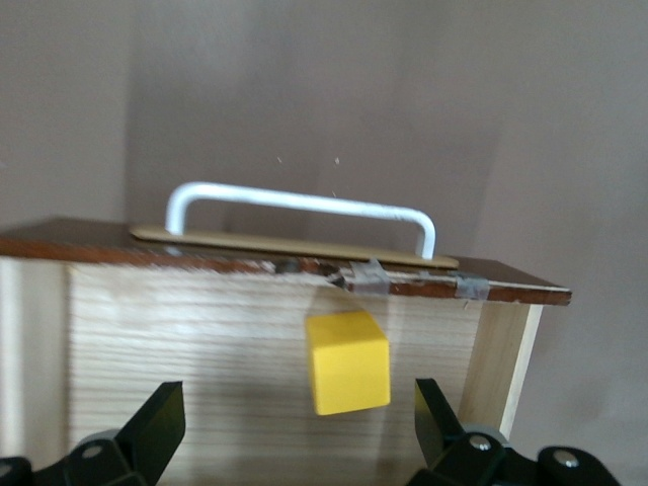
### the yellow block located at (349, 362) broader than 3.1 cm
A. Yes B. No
A

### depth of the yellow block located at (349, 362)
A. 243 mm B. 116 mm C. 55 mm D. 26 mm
A

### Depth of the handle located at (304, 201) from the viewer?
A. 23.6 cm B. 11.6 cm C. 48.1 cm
A

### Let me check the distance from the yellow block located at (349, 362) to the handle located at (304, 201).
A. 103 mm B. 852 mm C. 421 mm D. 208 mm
A

